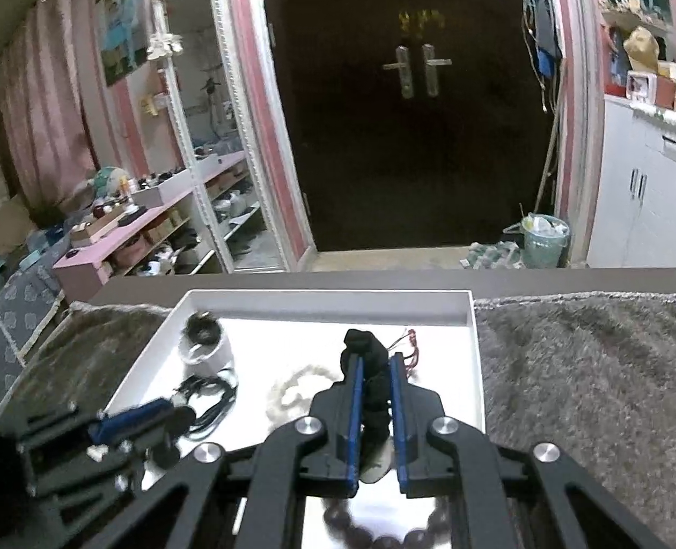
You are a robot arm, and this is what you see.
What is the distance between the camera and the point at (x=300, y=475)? Approx. 0.07 m
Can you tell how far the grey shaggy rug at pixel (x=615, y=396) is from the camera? Approx. 0.19 m
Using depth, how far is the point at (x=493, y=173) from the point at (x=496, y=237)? Approx. 0.39 m
